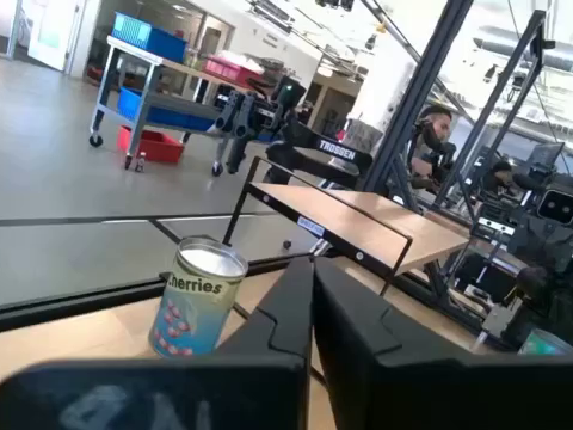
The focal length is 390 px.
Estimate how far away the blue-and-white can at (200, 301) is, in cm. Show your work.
Physical size ≈ 6.0 cm
Endpoints: (165, 290), (228, 311)
Size in the image = √((228 − 165)² + (311 − 290)²) = 66 px
Distance from the camera = focal length × physical size ÷ size in the image = 390 × 6.0 ÷ 66 = 35.5 cm
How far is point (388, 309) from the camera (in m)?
0.073
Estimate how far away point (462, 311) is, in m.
0.720
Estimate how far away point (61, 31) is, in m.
5.185
